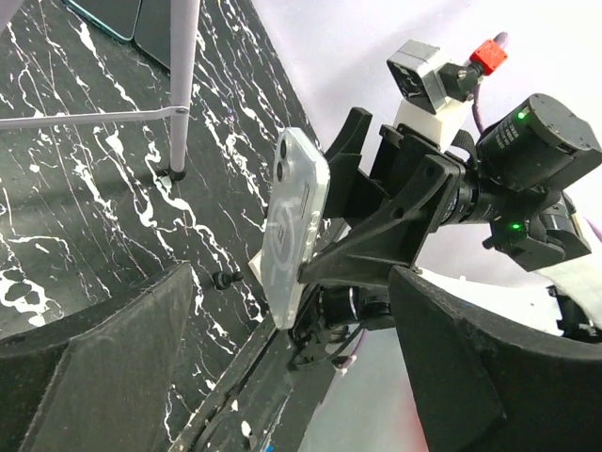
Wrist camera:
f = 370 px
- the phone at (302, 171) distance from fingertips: 97 mm
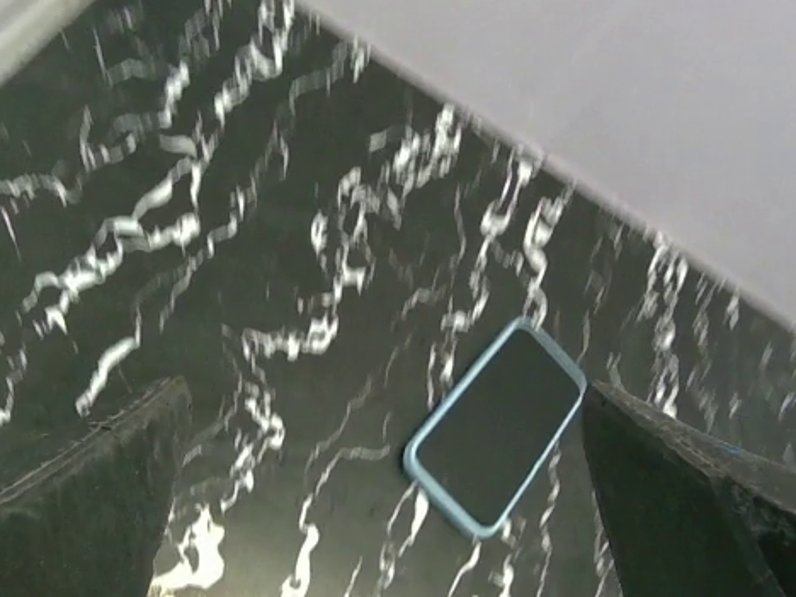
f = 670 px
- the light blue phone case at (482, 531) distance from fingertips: 291 mm
